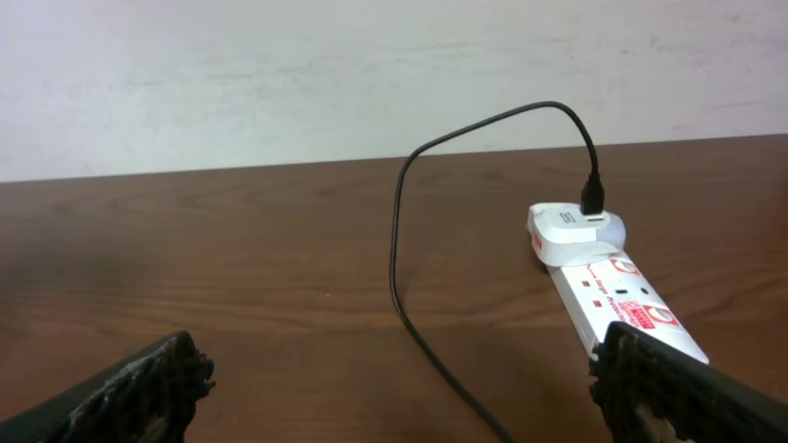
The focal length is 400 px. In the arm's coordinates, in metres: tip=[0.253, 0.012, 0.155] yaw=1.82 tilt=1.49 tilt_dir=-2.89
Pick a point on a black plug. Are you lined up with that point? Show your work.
Black plug: at (592, 196)
Where the gripper would land if lowered straight down: below the picture
Offset right in the picture ≈ 0.157 m
Offset up in the picture ≈ 0.228 m
Picture right, in the arm's axes = (cos(yaw), sin(yaw)) = (cos(1.82), sin(1.82)) = (-0.247, 0.969)
Picture up, in the arm's axes = (-sin(yaw), cos(yaw)) = (-0.969, -0.247)
Move = offset right · picture right + offset up · picture up = 0.157 · (-0.247, 0.969) + 0.228 · (-0.969, -0.247) = (-0.260, 0.096) m
Goal = tip + move = (0.253, 0.012) + (-0.260, 0.096) = (-0.007, 0.108) m
Length of the move = √((-0.260)² + 0.096²) = 0.277 m
Lined up (within 0.02 m)? 0.277 ≥ 0.02, so no
